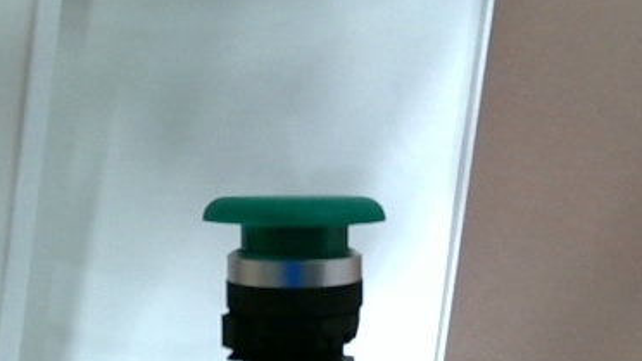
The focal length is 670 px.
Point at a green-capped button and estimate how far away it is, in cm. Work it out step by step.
Location: (282, 227)
Opposite edges: (294, 197), (294, 258)
Apparent size = 258 - 197 = 61 px
Real size ≈ 1.2 cm
Distance from the camera = focal length · real size / apparent size = 670 · 1.2 / 61 = 13.2 cm
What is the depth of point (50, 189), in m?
0.254
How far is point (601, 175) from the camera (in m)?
0.338
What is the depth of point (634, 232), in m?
0.340
